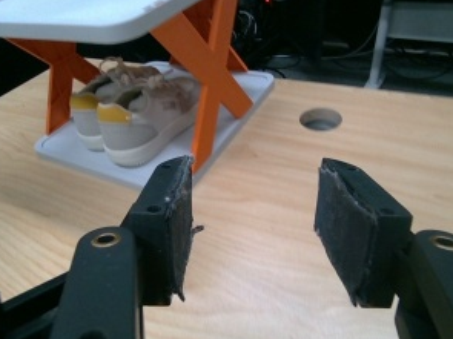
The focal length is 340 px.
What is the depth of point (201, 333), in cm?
23.4
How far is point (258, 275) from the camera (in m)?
0.262
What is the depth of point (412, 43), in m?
1.767
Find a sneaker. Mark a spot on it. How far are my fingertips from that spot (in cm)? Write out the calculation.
Where the fingertips would meet: pixel (254, 192), depth ~ 11.2 cm
Sneaker: pixel (151, 112), depth ~ 35.5 cm
Forward = object depth - fingertip depth = 35.5 - 11.2 = 24.3 cm
Right of the fingertips ~ -9.1 cm
Down from the fingertips ~ -7.1 cm
Total distance = sqrt(forward**2 + right**2 + down**2) = sqrt(24.3**2 + (-9.1)**2 + (-7.1)**2) = 26.9 cm
